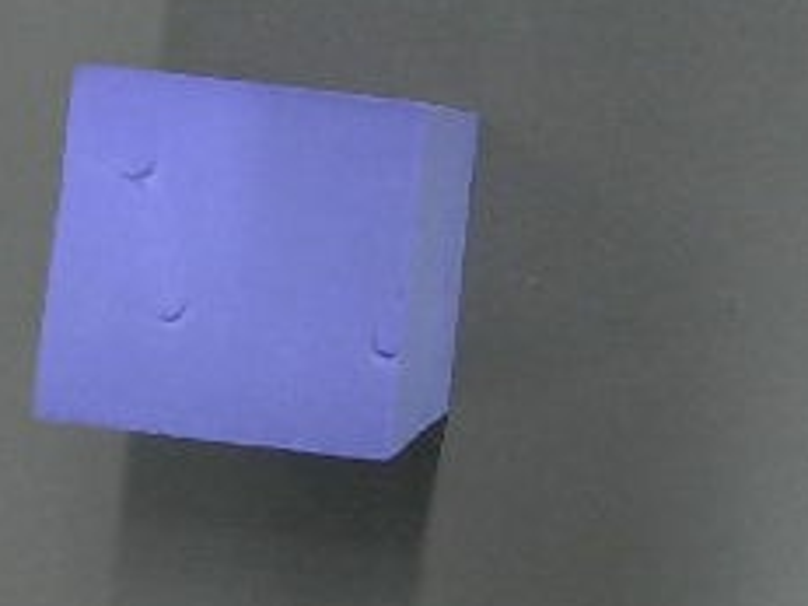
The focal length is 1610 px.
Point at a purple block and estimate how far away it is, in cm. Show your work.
Position in the image: (257, 257)
Endpoints: (235, 443), (278, 88)
Size in pixels = √((278 - 235)² + (443 - 88)²) = 358 px
Actual size ≈ 5.9 cm
Depth = focal length · actual size / size in pixels = 1610 · 5.9 / 358 = 26.5 cm
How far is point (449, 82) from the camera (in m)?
0.33
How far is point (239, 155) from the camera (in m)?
0.27
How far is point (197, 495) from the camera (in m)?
0.33
